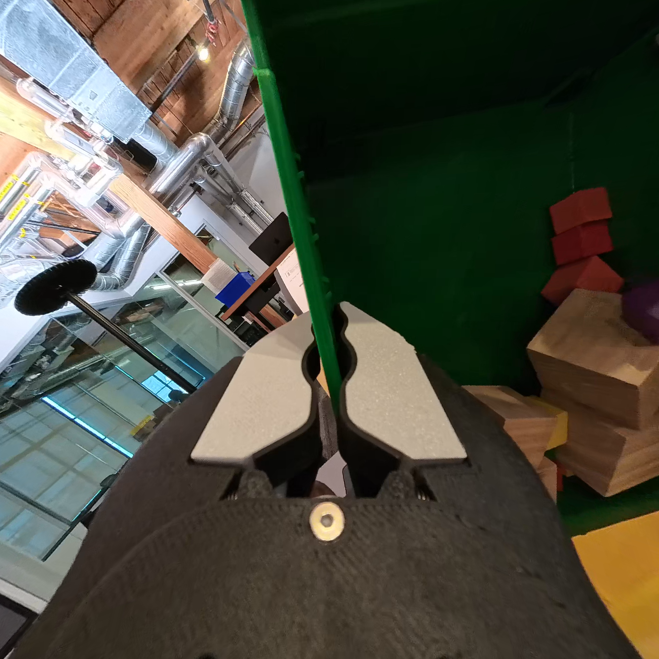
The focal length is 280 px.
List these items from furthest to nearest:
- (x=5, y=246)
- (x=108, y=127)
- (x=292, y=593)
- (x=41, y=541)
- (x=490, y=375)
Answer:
(x=41, y=541) → (x=5, y=246) → (x=108, y=127) → (x=490, y=375) → (x=292, y=593)

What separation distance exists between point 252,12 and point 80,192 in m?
2.948

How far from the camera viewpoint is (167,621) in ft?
0.127

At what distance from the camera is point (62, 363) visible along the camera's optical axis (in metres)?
4.497

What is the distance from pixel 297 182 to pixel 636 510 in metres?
0.283

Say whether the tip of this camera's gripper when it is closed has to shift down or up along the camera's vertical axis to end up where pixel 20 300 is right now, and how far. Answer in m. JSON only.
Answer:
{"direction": "up", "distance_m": 0.134}

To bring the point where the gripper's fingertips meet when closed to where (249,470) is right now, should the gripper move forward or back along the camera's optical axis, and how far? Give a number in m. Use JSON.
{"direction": "back", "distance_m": 0.082}

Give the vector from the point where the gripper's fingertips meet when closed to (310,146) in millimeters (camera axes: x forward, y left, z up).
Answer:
(20, 12, 98)

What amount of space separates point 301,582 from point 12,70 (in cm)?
316.7

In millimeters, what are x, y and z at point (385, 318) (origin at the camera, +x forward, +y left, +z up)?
(183, -37, 7)

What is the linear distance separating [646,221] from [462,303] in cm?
10.0

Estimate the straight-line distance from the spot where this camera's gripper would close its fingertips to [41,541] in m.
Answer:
6.065

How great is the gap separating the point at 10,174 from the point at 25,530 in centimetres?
450.2

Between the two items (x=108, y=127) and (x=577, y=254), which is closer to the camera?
(x=577, y=254)

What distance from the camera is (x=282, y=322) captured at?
2756 mm

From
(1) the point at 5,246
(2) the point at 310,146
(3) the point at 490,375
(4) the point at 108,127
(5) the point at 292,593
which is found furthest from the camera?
(1) the point at 5,246

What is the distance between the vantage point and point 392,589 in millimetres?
42

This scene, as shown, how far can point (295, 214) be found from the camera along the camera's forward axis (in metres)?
0.085

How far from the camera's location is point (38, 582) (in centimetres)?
336.2

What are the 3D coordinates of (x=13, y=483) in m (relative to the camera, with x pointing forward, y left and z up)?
(4.050, 4.628, -2.255)

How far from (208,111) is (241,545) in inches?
179.40

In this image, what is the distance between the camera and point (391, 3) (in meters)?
0.100

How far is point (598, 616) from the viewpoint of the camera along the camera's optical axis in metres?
0.042

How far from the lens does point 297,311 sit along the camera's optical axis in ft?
1.632

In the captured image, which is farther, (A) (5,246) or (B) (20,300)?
(A) (5,246)

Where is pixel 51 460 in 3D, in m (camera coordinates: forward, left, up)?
(4.600, 4.617, -2.179)
